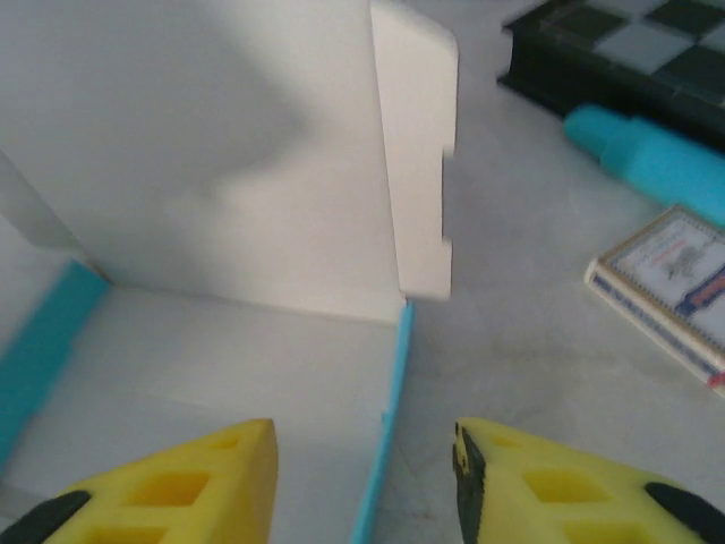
- Depth ordering question: the spot at (x=631, y=313) in front of the spot at (x=647, y=198) relative to the camera?
- yes
- please estimate depth for the spot at (x=30, y=371)
Roughly is fine. Write numbers in words.
- twenty-four centimetres
- What's the distance from my viewpoint to the checkerboard at pixel (x=612, y=45)? Roughly is fine. Write numbers in words.
- twenty-seven centimetres
- Please tell me whether the card pack at pixel (x=668, y=285) or the teal tube at pixel (x=657, y=159) is farther from the camera.
- the teal tube
- How far away from the viewer does the spot at (x=73, y=501) sit? Roughly is fine. Write numbers in words.
- six centimetres
- How far into the scene is the spot at (x=228, y=261), counting from the camera? Roughly is fine. Write numbers in words.
- twenty-three centimetres
- Estimate how far the checkerboard at pixel (x=612, y=45) lies from the teal tube at pixel (x=657, y=159) in the physical scene. Roughly is fine. Write numbers in words.
- nine centimetres
